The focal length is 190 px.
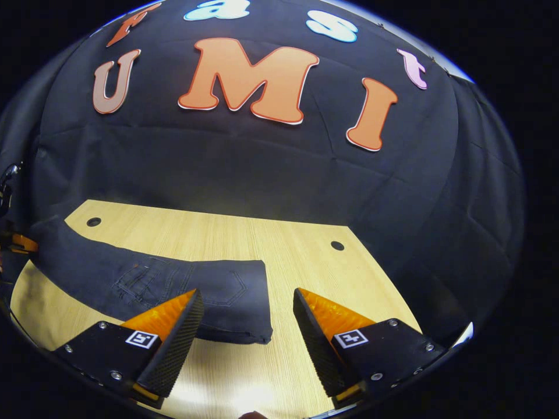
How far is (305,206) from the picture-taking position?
0.697 metres

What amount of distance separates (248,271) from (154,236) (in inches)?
12.14

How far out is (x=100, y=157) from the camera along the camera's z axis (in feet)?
1.404

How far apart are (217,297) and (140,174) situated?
1.740ft

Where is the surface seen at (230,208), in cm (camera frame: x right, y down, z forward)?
(-17.3, -0.6, 64.5)

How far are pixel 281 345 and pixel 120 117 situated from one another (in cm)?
83.6

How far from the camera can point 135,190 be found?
0.532m

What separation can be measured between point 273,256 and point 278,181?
27.1cm

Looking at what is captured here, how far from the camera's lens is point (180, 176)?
1.769ft

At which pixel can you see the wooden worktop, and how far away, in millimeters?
[279, 238], 614 millimeters

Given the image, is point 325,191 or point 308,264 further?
point 325,191

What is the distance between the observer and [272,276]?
1.486 feet

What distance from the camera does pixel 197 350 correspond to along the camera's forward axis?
0.216 meters

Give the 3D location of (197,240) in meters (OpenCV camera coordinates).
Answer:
(-0.233, 0.103, 0.496)

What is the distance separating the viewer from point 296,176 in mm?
608

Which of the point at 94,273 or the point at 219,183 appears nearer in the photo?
the point at 94,273

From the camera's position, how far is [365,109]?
1.580ft
